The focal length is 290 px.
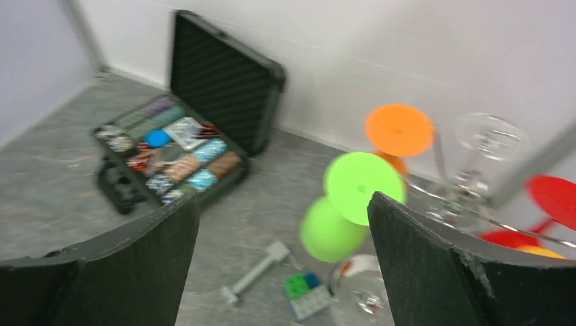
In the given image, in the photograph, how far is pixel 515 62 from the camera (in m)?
0.497

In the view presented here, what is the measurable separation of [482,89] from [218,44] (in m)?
0.526

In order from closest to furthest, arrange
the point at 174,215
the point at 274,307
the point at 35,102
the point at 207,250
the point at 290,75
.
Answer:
1. the point at 174,215
2. the point at 274,307
3. the point at 207,250
4. the point at 290,75
5. the point at 35,102

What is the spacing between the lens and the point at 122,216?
606mm

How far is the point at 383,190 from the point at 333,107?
46.8 cm

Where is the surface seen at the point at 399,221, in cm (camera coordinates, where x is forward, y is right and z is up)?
(10.8, 4.2, -2.1)

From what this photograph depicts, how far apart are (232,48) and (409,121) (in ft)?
1.304

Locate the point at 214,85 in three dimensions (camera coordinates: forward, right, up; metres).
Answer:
(0.662, -0.163, 0.178)

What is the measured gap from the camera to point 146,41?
31.50 inches

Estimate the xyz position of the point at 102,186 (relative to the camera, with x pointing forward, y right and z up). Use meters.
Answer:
(0.626, -0.394, -0.048)

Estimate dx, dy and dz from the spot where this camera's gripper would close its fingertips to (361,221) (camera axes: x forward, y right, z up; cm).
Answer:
(11.2, 6.8, -3.4)

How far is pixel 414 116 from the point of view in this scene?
1.127 ft

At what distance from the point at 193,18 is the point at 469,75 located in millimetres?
573

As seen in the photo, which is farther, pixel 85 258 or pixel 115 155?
pixel 115 155

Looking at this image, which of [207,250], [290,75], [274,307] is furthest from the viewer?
[290,75]

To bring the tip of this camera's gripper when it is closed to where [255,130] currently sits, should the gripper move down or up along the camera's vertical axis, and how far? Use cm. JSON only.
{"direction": "up", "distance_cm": 8.7}

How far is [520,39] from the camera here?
0.472m

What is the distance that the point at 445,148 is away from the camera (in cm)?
66.9

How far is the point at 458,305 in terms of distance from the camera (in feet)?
0.235

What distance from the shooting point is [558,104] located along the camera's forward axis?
20.31 inches

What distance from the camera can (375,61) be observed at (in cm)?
59.5

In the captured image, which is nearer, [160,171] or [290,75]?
[160,171]

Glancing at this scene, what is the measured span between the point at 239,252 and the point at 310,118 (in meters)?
0.385

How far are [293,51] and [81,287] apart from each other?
2.150 ft

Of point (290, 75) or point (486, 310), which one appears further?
point (290, 75)

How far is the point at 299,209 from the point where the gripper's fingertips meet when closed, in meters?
0.504

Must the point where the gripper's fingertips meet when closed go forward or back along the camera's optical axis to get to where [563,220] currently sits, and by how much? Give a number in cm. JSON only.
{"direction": "forward", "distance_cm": 11.8}
